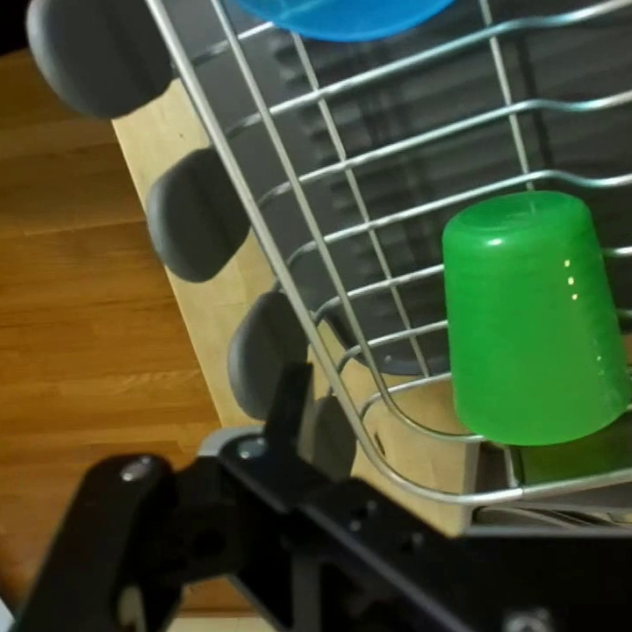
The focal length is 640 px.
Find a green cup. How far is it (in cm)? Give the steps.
Position in the image: (535, 326)
Edge pixels: (502, 195), (553, 444)
Apparent size = √((553 − 502)² + (444 − 195)²) = 254 px
Actual size ≈ 10.2 cm
Depth = focal length × actual size ÷ apparent size = 640 × 10.2 ÷ 254 = 25.7 cm
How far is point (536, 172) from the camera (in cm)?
28.7
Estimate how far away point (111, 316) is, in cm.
156.0
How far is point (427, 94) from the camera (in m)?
0.28
